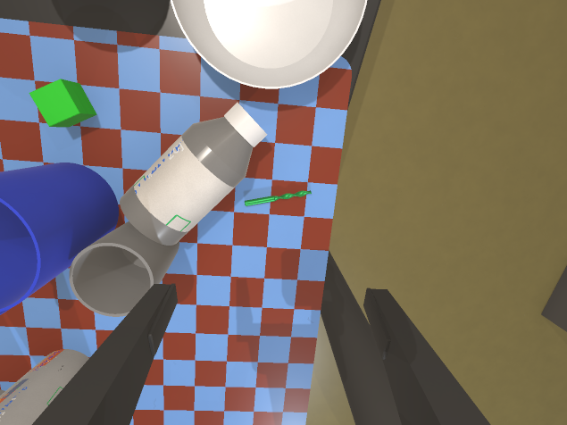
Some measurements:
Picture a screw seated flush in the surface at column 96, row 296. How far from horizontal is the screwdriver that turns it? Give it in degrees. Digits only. 0
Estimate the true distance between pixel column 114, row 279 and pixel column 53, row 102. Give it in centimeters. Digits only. 13
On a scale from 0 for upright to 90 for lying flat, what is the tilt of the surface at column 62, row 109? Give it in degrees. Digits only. 90
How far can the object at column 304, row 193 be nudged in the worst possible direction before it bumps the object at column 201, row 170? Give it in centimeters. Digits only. 2
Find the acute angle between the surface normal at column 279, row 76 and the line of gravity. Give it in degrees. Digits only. 51
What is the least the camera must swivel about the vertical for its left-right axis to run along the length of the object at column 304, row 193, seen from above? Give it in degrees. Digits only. 9
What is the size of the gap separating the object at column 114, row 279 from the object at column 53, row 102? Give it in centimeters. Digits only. 8
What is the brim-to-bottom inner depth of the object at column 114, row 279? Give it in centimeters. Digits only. 6
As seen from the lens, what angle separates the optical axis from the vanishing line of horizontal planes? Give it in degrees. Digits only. 74
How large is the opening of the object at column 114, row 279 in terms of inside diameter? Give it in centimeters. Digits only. 5
